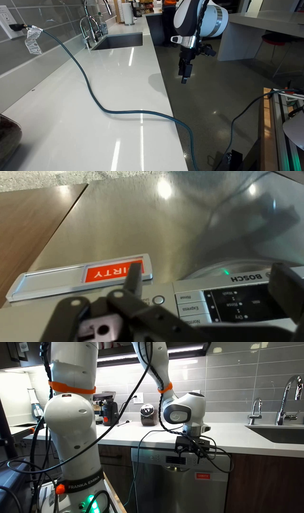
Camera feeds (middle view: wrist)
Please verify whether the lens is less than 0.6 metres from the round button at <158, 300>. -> Yes.
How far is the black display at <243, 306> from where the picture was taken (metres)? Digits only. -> 0.237
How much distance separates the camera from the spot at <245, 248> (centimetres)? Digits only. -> 34.9
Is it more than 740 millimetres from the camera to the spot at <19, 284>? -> No.
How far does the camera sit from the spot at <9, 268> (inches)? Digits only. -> 15.3
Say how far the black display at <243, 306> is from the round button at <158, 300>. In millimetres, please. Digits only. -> 86
